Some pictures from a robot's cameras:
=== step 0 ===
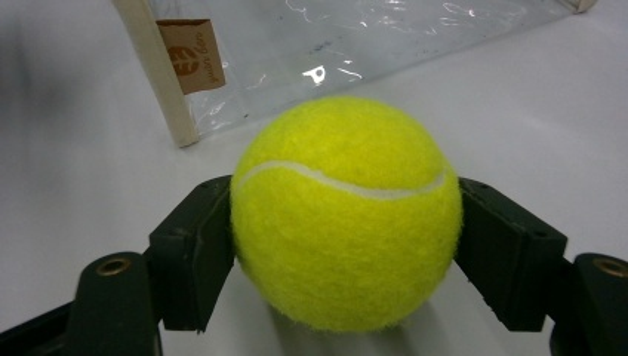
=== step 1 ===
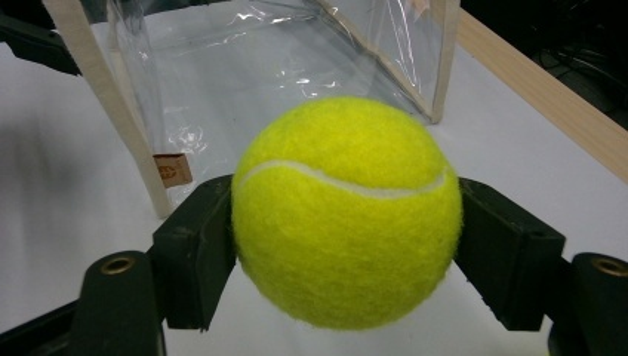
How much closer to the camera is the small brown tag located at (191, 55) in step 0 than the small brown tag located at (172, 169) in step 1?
7.9 cm
